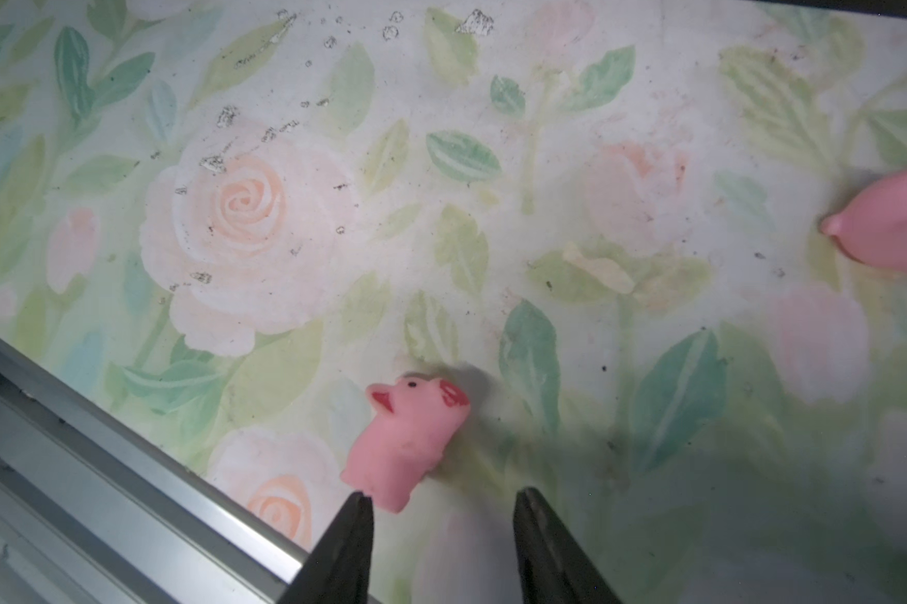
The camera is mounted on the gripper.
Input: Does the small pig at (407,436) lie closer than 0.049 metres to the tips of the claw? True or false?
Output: true
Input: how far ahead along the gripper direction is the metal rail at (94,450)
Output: 5.2 centimetres ahead.
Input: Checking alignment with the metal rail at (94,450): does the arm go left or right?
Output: left
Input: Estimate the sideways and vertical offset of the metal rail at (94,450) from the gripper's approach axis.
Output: It's 15.8 centimetres to the left and 4.0 centimetres down.
